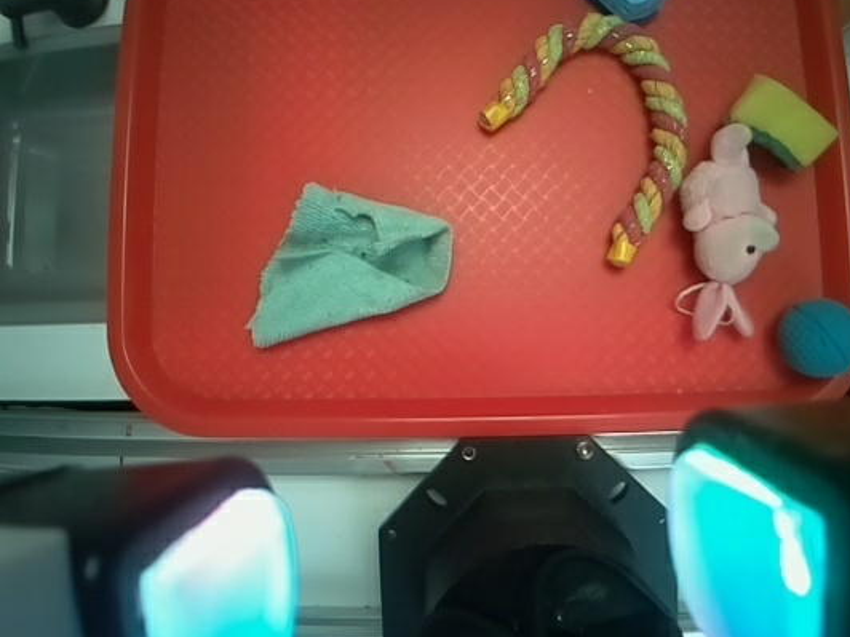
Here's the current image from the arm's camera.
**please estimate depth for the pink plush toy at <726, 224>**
0.271 m

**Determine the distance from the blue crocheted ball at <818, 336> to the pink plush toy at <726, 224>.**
0.079 m

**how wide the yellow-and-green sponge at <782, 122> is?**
0.034 m

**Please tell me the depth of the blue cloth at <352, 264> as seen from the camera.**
0.281 m

